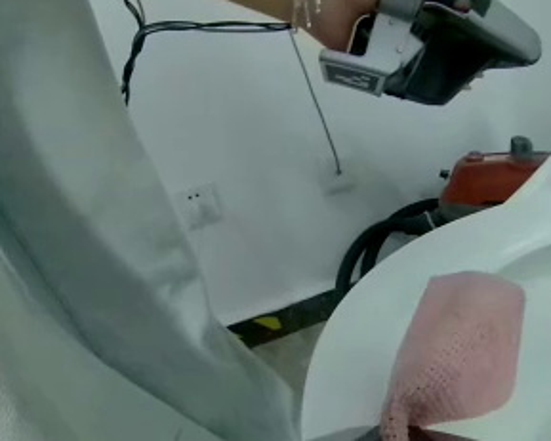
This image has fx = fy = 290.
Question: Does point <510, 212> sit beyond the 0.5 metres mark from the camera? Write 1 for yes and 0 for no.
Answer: 0

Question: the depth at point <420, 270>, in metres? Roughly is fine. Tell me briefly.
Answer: Depth: 0.18 metres.

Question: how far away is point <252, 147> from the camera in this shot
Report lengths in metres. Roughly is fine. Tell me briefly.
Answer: I'd say 0.69 metres.

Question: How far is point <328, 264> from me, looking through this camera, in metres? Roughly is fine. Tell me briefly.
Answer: 0.78 metres from the camera.

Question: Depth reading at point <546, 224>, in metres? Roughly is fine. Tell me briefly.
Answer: 0.19 metres, roughly.

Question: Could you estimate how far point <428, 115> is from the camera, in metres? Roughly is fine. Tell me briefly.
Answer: 0.70 metres or so.

